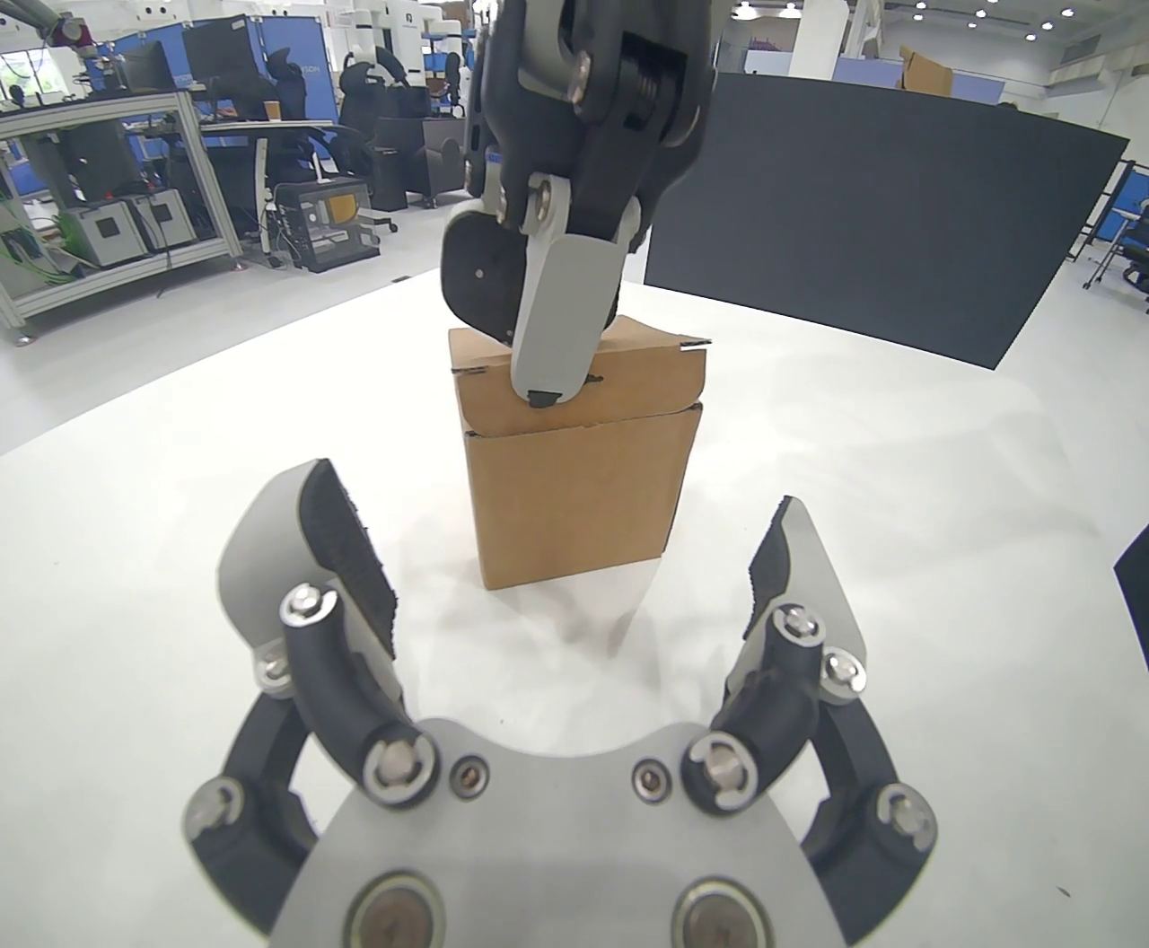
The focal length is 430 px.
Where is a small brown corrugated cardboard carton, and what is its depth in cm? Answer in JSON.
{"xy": [576, 485], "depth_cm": 15.7}
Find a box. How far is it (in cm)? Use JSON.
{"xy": [923, 74], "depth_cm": 75.1}
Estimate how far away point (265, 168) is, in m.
2.413
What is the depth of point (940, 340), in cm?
79.3
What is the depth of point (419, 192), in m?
3.959
